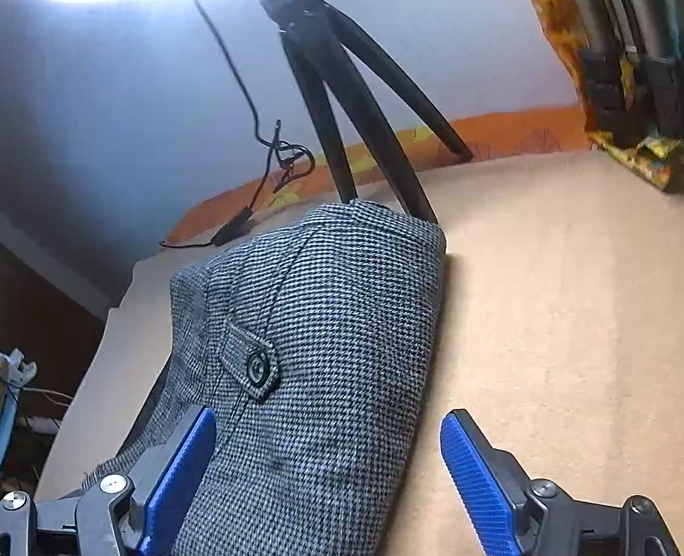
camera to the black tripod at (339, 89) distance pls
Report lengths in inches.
About 7.6 inches from the camera.
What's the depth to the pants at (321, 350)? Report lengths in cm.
It's roughly 16.2 centimeters from the lens.
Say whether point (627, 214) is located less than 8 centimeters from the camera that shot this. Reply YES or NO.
NO
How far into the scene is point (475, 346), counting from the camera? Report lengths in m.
Its depth is about 0.173 meters.
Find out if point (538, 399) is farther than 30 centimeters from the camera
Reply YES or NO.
NO
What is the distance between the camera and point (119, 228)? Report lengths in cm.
It's 74.2 centimeters away.
